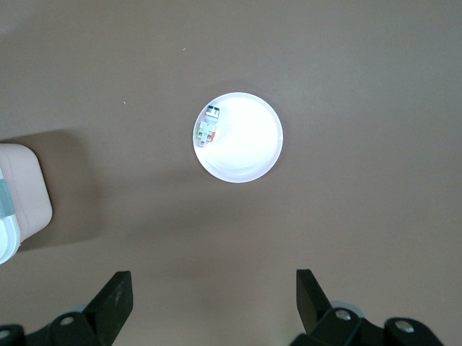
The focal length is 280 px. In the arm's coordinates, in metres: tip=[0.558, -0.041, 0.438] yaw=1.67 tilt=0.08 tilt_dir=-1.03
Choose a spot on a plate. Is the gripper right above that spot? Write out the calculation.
Plate: pixel (244, 148)
Spot straight below the gripper: (239, 171)
Gap right in the image ≈ 0.010 m
Gap up in the image ≈ 0.050 m
Image right, in the arm's axes = (cos(yaw), sin(yaw)) = (cos(1.67), sin(1.67)) = (-0.099, 0.995)
Image up, in the arm's axes = (-sin(yaw), cos(yaw)) = (-0.995, -0.099)
Move = gap right × image right + gap up × image up = 0.010 × (-0.099, 0.995) + 0.050 × (-0.995, -0.099) = (-0.051, 0.005) m
New position = tip + move = (0.558, -0.041) + (-0.051, 0.005) = (0.507, -0.036) m
Length of the move = √((-0.051)² + 0.005²) = 0.051 m
Lined up (within 0.02 m)? 0.051 ≥ 0.02, so no
